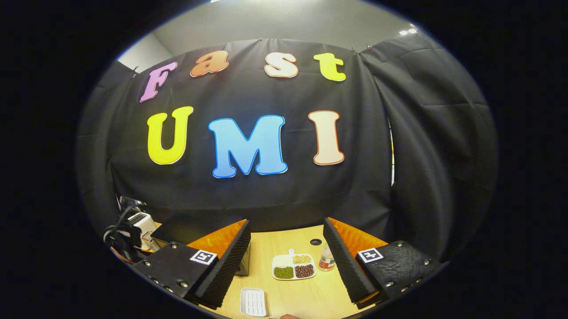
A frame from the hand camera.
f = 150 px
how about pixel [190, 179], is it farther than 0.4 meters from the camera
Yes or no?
Yes.
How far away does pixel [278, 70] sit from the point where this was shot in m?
Roughly 0.600 meters.
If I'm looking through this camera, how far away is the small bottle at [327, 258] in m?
Roughly 0.313 meters.
